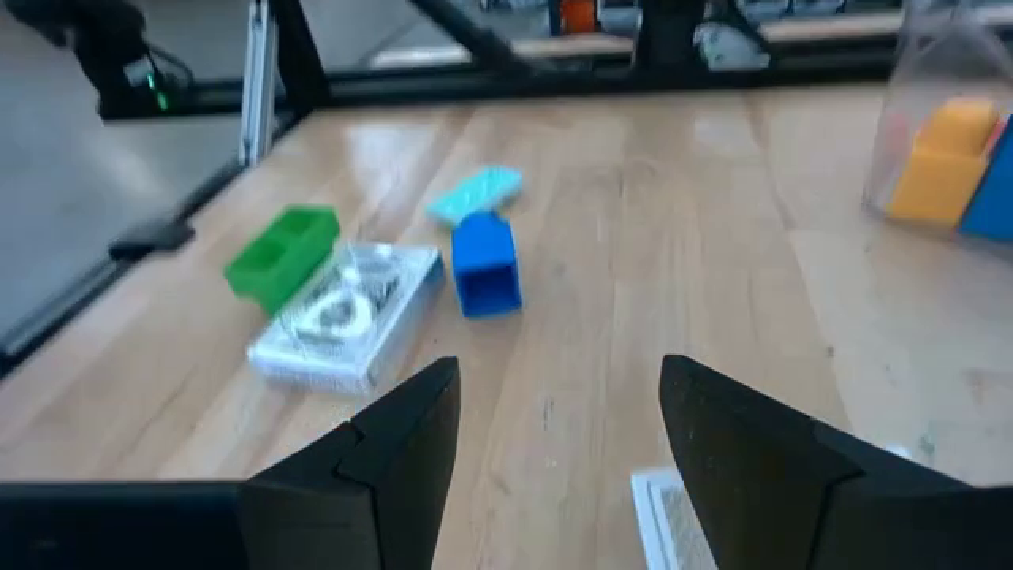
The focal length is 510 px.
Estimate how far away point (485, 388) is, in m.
0.231
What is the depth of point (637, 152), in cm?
37.7
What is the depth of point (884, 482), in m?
0.056
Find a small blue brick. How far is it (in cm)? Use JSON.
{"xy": [483, 254], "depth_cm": 25.6}
